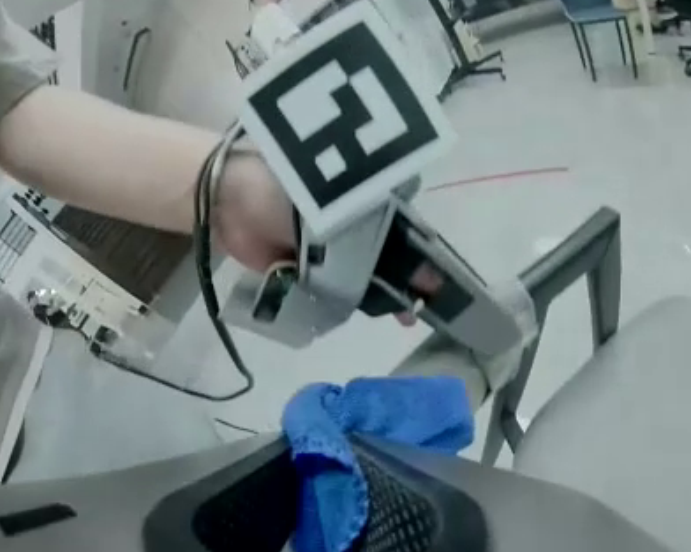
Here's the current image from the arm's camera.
[INFO] sensor-to-point at (459,305) distance: 13.1 cm
[INFO] d(the point at (499,208), the point at (554,191)): 25.1 cm
[INFO] 3D dist the point at (489,298) to the point at (459,305): 1.6 cm
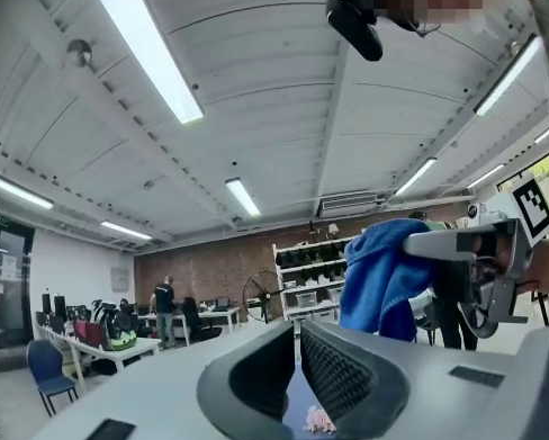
[INFO] sensor-to-point at (188,245) distance: 454.3 cm
[INFO] d(the point at (290,129), the point at (153,260)): 511.4 cm
[INFO] 3D dist the point at (216,294) to the point at (339,186): 388.2 cm
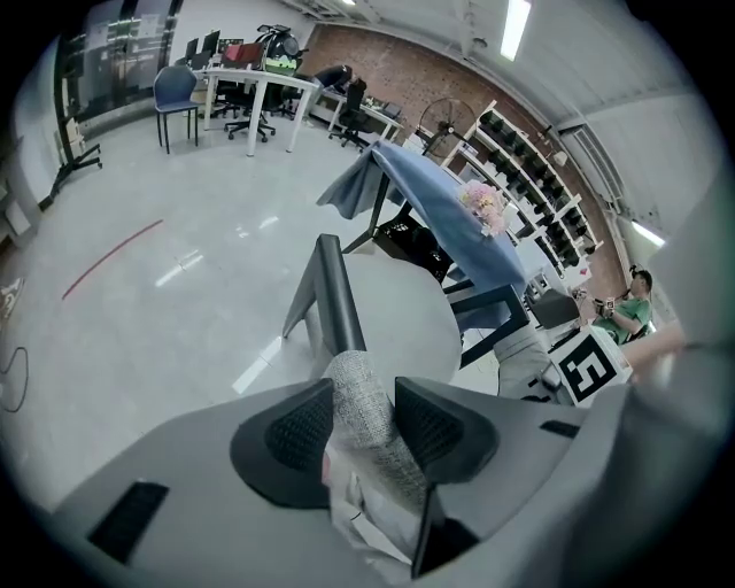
[INFO] sensor-to-point at (207,320) distance: 53.6 cm
[INFO] d(the point at (210,343), the point at (377,426)): 72.7 cm
[INFO] 3D dist the point at (284,193) to the point at (293,296): 88.2 cm
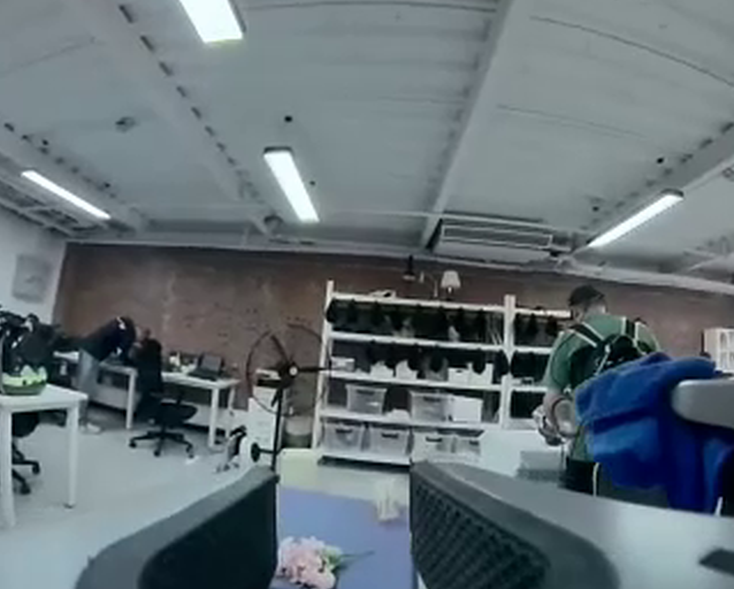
[INFO] sensor-to-point at (459,346) distance: 355.4 cm
[INFO] d(the point at (367,194), the point at (261,35)): 205.2 cm
[INFO] 3D dist the point at (302,159) to the point at (383,360): 216.4 cm
